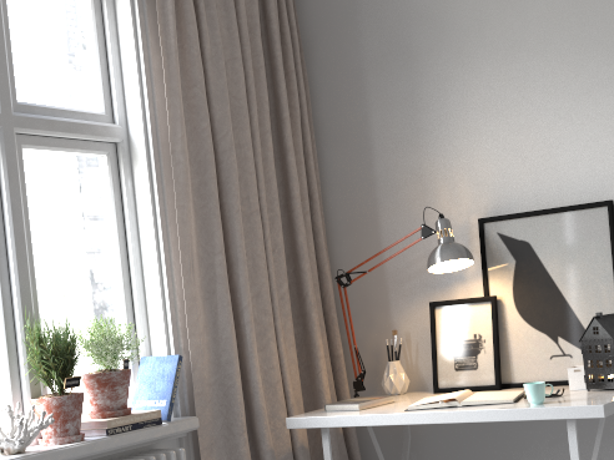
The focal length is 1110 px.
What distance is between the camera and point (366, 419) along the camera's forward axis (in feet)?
11.5

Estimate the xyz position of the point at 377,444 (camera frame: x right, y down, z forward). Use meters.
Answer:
(0.25, 0.76, 3.86)

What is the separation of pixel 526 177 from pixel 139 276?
140 cm

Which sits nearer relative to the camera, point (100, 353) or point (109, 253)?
point (100, 353)

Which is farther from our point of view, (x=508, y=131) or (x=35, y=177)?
(x=508, y=131)

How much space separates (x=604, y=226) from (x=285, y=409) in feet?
4.19

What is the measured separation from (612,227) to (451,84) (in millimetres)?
822

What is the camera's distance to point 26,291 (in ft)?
10.7

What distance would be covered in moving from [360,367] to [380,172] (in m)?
0.75

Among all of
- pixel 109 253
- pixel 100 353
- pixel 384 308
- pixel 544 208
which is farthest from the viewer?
pixel 384 308

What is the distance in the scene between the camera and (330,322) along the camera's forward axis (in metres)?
4.24

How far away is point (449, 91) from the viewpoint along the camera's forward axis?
4095mm

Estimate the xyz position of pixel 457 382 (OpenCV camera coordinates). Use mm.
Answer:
(540, 546, 3938)

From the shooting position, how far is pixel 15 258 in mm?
3254

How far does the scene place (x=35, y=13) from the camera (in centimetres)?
353

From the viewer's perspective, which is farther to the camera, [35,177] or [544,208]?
[544,208]

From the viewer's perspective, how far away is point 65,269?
3485mm

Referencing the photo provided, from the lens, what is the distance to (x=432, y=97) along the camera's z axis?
4.14 meters

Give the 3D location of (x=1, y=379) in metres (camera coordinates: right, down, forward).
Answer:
(-0.89, 0.44, 3.21)

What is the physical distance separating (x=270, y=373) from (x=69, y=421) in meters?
0.90

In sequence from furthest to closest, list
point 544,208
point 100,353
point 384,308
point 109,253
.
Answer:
point 384,308 > point 544,208 > point 109,253 > point 100,353

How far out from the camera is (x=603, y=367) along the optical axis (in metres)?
3.45

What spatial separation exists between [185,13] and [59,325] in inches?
46.2
